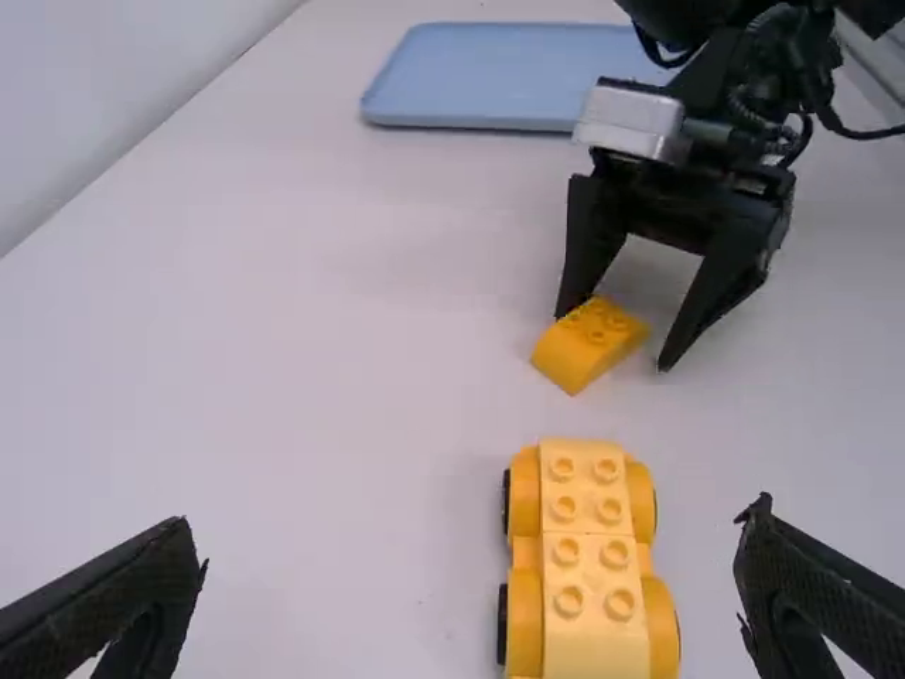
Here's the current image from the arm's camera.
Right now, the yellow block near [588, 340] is 19.9 centimetres from the gripper tips.
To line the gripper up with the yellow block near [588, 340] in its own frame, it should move 6.2 centimetres to the right and 4.9 centimetres down.
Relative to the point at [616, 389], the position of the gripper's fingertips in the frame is lower.
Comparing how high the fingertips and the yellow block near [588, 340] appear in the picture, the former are lower.
